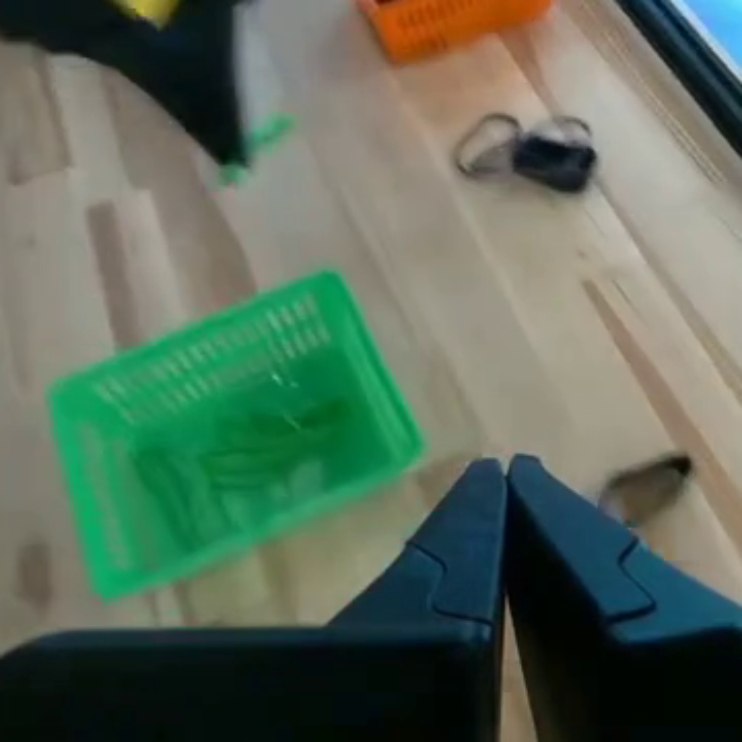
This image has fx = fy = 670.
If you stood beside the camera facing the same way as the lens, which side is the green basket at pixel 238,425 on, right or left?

left

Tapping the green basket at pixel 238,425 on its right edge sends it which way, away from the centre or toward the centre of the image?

away from the centre

